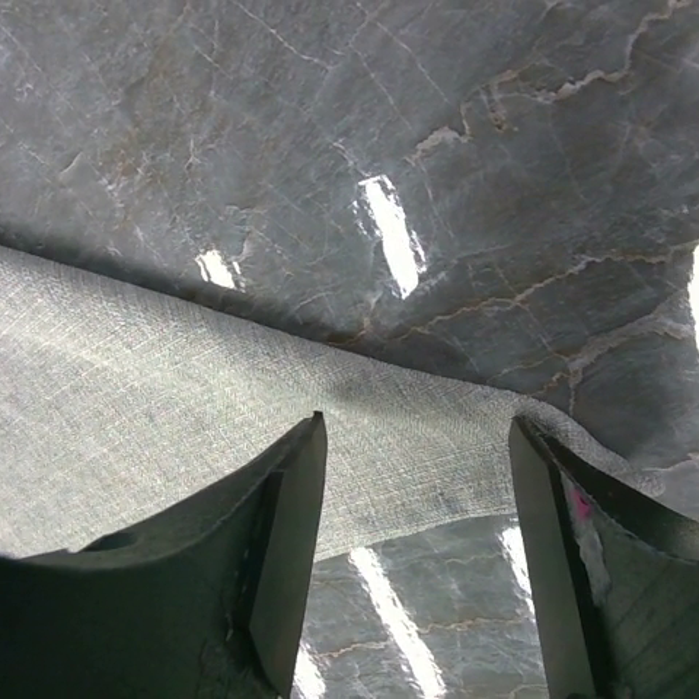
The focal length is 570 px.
Q: Is the cloth located at 115,396 still farther away than 1 cm along the line the tool tip is pointing?
A: yes
Q: Looking at the image, how far left or right of the fingertips is the cloth located at 115,396 in cm?
A: left: 10.4
